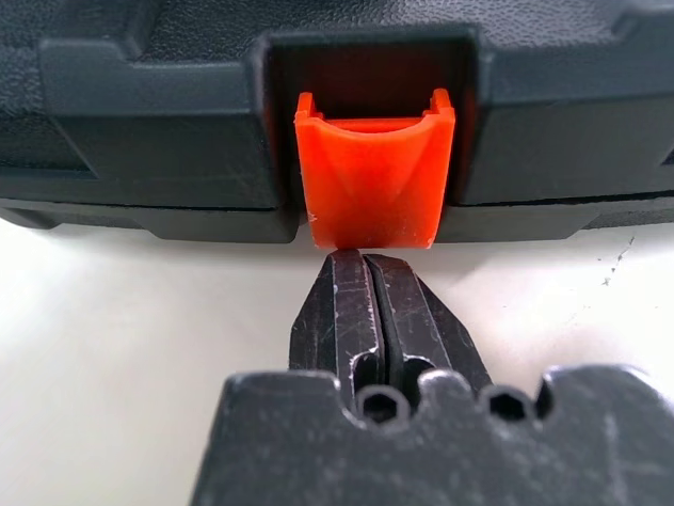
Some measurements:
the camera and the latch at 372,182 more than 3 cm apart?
Yep.

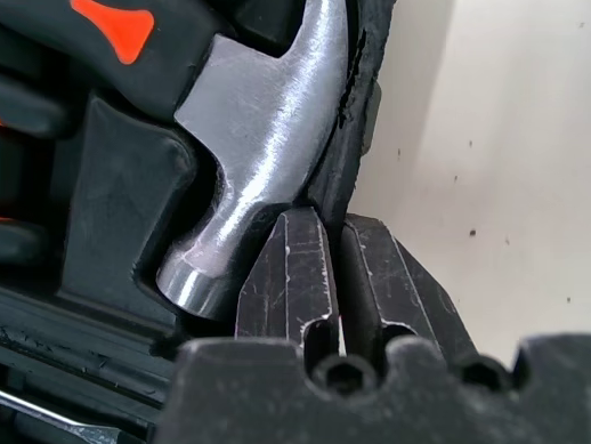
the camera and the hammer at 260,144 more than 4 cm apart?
Yep.

